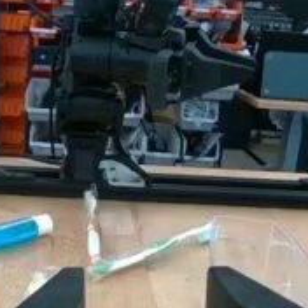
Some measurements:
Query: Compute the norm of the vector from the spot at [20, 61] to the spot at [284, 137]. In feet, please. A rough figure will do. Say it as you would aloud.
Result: four feet
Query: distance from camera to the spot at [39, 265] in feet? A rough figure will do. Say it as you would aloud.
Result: two feet
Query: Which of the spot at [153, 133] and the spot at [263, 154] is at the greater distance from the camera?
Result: the spot at [263, 154]
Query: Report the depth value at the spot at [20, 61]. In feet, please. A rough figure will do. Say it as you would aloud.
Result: nine feet
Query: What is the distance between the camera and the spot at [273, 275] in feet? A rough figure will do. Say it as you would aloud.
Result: two feet
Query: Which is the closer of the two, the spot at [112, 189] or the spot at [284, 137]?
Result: the spot at [112, 189]
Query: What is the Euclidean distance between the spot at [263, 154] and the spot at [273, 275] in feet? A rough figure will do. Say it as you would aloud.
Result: twelve feet
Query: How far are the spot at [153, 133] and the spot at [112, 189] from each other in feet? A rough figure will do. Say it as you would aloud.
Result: six feet
